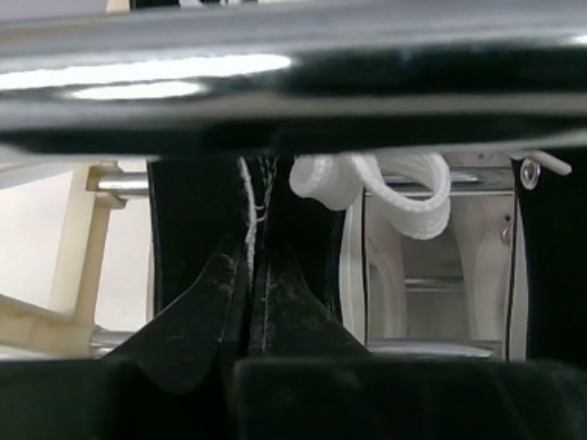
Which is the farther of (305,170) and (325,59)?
(305,170)

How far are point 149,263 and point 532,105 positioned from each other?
0.378 meters

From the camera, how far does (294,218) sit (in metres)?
0.133

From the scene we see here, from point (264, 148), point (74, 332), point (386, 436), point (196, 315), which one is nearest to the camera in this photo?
point (386, 436)

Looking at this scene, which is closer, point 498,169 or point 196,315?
point 196,315

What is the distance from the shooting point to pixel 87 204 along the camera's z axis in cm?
21.2

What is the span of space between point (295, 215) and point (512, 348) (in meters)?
0.075

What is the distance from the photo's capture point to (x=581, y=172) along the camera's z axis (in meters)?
0.137

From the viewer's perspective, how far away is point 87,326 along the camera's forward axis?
0.201 m

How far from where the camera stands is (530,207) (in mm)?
158

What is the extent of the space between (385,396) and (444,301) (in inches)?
13.25

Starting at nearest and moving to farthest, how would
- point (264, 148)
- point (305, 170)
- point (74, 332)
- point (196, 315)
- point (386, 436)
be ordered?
point (386, 436)
point (264, 148)
point (196, 315)
point (305, 170)
point (74, 332)

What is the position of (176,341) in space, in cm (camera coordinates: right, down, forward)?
(-1.6, 1.7, 8.4)

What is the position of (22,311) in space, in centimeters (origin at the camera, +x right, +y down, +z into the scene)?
(-7.6, 2.5, 16.8)

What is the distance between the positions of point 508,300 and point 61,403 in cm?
15.6

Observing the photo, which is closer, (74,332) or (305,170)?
(305,170)

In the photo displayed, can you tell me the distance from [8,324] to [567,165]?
14.7 centimetres

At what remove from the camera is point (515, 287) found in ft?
0.549

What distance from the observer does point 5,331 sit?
0.519 feet

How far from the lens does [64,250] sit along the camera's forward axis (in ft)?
0.672

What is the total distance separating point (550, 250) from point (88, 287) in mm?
145

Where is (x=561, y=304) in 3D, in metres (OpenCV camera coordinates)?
(0.063, 0.020, 0.143)

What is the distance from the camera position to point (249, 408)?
3.3cm
